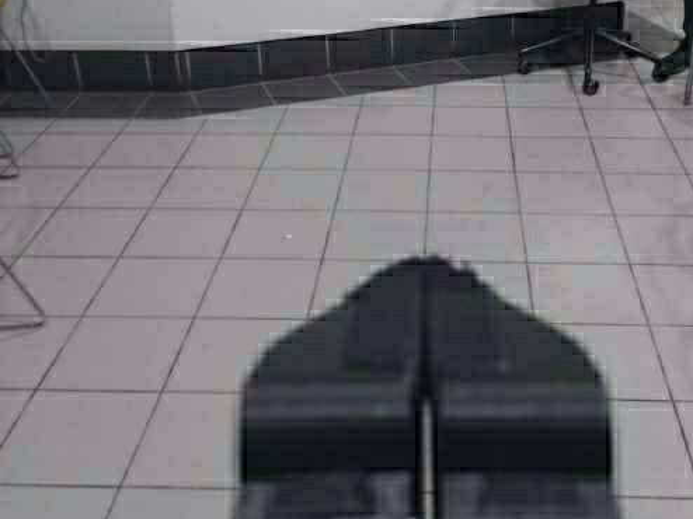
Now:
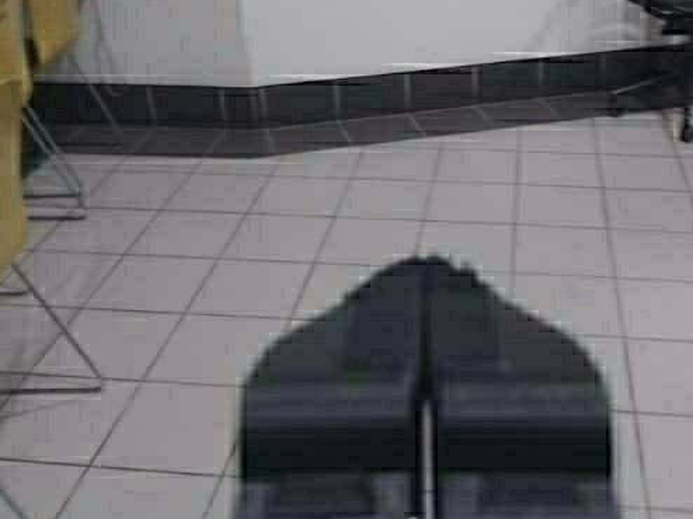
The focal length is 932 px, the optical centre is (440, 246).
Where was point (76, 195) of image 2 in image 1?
[8, 156]
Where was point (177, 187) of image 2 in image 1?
[107, 146]
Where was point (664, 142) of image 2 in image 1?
[568, 95]
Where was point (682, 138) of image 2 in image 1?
[584, 91]
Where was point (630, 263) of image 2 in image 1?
[534, 200]
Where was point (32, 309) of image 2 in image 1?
out of view
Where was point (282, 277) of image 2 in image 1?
[212, 222]
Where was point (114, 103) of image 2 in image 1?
[40, 69]
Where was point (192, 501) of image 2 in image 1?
[135, 413]
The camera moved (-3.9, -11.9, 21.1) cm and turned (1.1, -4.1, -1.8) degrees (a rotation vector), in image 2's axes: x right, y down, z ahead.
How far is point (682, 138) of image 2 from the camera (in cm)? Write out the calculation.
In image 1: (584, 91)
Lens distortion: small
Without the rotation = (584, 91) rotated by (-1.1, 4.1, 1.8) degrees = (657, 113)
Disparity in x = 657 − 682 = -25 px
Pixels from centre = 657 − 440 = 217 px
Depth = (focal length × move right − pixels from centre × move ahead) / disparity = (932 × (-3.9) − 217 × 21.1) / (-25) = (-3634.8 − 4578.7) / (-25) = -8213.5 / (-25) = 328.5 cm
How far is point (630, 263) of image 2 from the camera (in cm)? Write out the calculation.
In image 1: (534, 200)
Lens distortion: small
Without the rotation = (534, 200) rotated by (-1.1, 4.1, 1.8) degrees = (603, 222)
Disparity in y = 222 − 263 = -41 px
Pixels from centre = 222 − 246 = -24 px
Depth = (focal length × move down − pixels from centre × move ahead) / disparity = (932 × (-11.9) − (-24) × 21.1) / (-41) = (-11090.8 − (-506.4)) / (-41) = -10584.4 / (-41) = 258.2 cm
